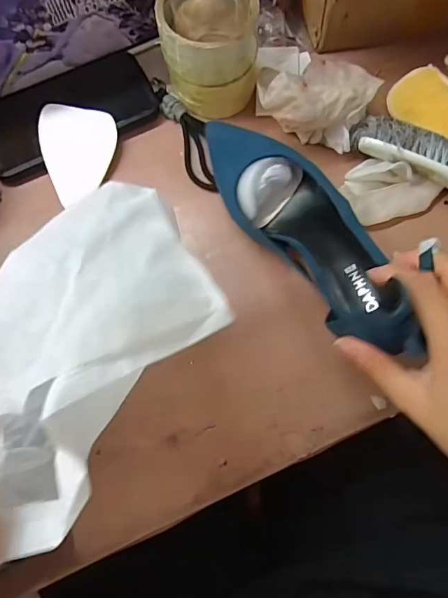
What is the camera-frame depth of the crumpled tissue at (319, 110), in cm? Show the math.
Edges: (259, 69), (361, 119)
Actual size parallel to the image plane ≈ 9.9 cm
Size in the image = √((361 − 259)² + (119 − 69)²) = 114 px
Focal length ≈ 460 px
Depth = focal length × actual size / size in the image = 460 × 9.9 / 114 = 39.9 cm
